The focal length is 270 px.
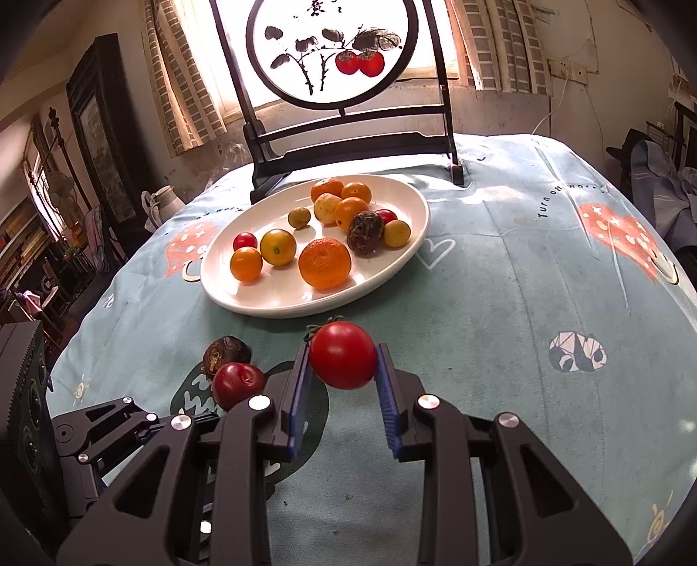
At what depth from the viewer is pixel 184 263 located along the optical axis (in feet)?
1.127

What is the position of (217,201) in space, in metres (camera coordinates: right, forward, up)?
(-0.274, 0.508, 0.176)

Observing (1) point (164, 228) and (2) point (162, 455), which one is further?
(1) point (164, 228)

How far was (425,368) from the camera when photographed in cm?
16.5

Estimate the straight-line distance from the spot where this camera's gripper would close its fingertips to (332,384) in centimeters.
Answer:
2.3

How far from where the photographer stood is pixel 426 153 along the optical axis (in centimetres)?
39.3

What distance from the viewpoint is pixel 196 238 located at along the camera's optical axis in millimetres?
384

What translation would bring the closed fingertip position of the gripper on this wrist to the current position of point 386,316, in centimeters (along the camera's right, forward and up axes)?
(3.1, 7.6, 1.1)

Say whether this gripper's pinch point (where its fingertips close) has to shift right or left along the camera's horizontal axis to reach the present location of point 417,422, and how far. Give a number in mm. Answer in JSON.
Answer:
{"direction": "right", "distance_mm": 22}

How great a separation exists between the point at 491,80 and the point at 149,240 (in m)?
0.993

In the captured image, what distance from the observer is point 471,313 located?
18.4 cm

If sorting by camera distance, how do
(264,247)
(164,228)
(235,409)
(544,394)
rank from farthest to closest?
(164,228) > (264,247) > (544,394) > (235,409)

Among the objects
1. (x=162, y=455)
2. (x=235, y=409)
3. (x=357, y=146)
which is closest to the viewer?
(x=162, y=455)

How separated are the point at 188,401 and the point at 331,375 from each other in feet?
0.537

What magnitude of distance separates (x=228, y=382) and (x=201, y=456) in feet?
0.331

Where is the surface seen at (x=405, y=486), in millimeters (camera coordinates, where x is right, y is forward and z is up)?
(33, 112, -110)

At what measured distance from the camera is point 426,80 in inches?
29.25

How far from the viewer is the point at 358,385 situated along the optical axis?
10.8 centimetres

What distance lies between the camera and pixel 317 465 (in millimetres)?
135

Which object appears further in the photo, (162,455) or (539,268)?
(539,268)

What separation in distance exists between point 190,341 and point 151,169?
5.142ft

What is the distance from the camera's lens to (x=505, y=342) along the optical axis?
15.6 centimetres

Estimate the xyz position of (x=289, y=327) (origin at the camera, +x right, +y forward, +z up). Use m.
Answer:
(-0.047, 0.218, -0.036)

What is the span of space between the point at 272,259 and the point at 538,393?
0.252 meters

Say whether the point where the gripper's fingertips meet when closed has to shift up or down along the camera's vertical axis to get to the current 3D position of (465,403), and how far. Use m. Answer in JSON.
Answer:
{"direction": "down", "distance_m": 0.035}

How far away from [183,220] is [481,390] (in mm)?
572
